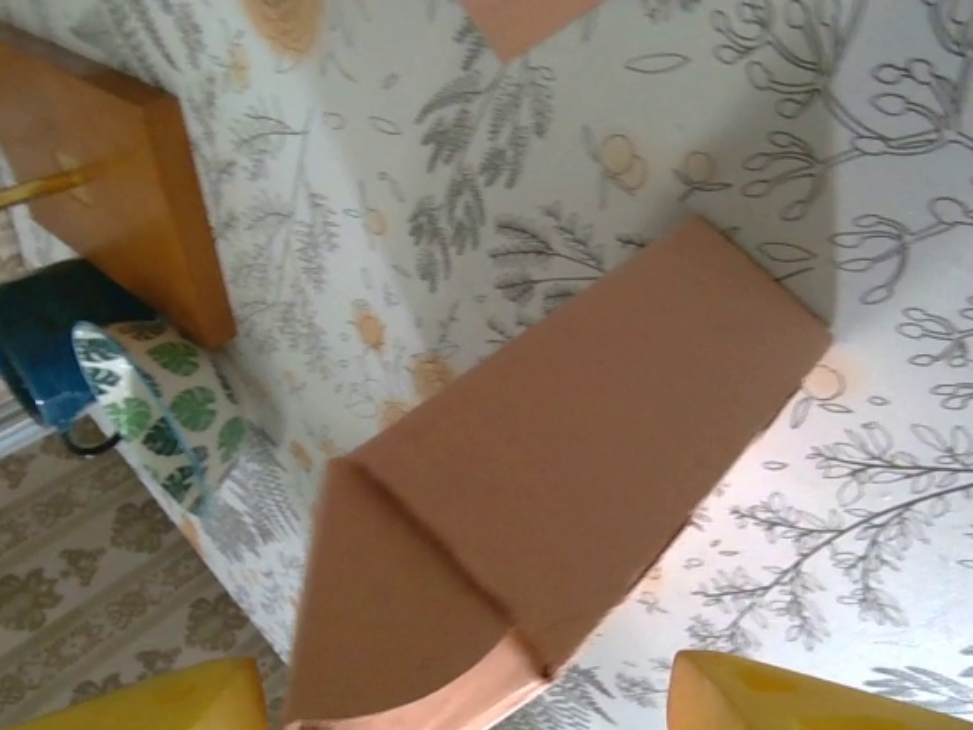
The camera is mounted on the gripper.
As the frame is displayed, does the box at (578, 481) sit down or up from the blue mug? Down.
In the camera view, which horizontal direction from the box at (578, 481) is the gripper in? Left.
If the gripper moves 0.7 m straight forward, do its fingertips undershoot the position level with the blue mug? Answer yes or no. No.
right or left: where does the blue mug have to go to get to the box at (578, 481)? Right.
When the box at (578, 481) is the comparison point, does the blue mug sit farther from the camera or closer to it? Farther.
